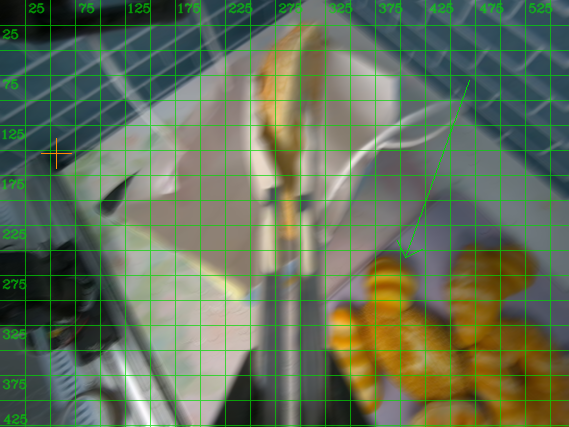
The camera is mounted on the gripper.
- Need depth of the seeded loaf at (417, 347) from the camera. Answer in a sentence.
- Relative to the camera, the seeded loaf at (417, 347) sits at a depth of 31.3 cm.
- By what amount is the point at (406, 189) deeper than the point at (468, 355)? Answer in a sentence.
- Measured from the camera, the point at (406, 189) sits behind the point at (468, 355) by 11.4 cm.
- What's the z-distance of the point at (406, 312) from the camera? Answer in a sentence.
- The distance from the camera to the point at (406, 312) is 34.1 cm.
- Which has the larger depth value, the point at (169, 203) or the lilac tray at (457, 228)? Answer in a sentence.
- Looking at the point at (169, 203) and the lilac tray at (457, 228), the one further back is the lilac tray at (457, 228).
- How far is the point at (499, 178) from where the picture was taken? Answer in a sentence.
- Judging by eye, the point at (499, 178) is 44.3 cm from the camera.
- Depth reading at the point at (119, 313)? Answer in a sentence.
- In camera coordinates, the point at (119, 313) has a depth of 40.8 cm.
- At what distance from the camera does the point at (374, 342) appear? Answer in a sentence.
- The point at (374, 342) is at a depth of 33.7 cm.
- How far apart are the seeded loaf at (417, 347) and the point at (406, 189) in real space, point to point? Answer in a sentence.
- Going straight from the seeded loaf at (417, 347) to the point at (406, 189) covers 25.2 cm.
